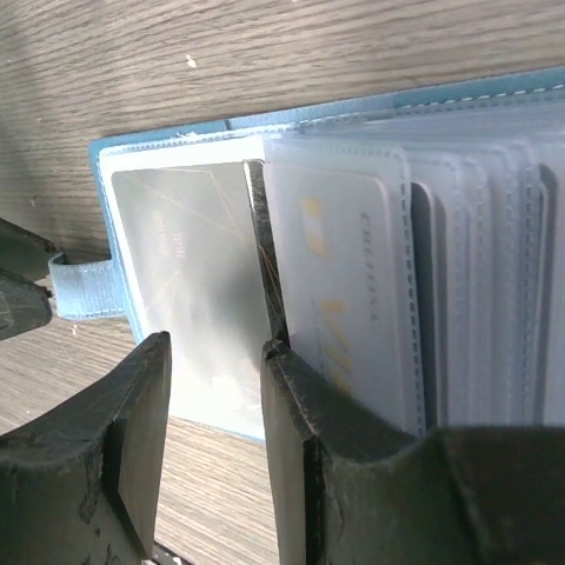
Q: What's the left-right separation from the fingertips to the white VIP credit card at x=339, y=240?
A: right by 1.1 inches
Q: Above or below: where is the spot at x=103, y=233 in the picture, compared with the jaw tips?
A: above
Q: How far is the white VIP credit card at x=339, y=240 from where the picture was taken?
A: 4.2 inches
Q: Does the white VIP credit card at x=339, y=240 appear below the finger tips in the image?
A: no
